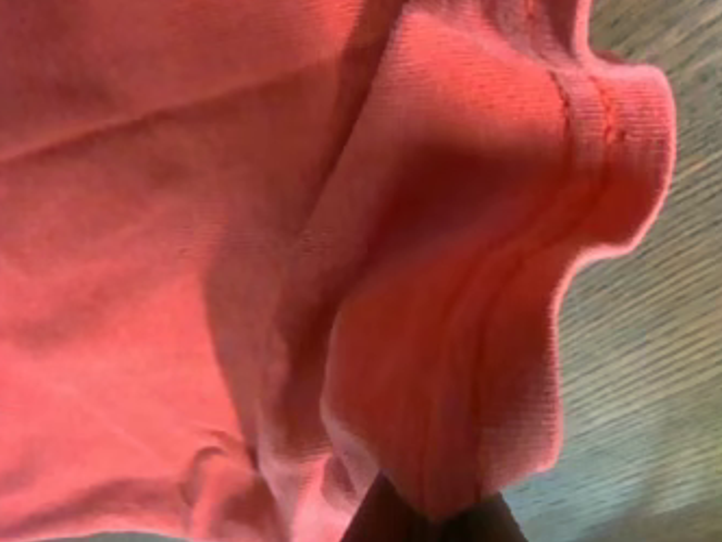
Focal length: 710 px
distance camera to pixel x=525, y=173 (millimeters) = 110
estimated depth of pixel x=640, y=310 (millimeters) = 131
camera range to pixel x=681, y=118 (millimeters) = 104
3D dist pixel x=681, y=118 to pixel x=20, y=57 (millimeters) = 112
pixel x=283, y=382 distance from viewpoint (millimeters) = 161
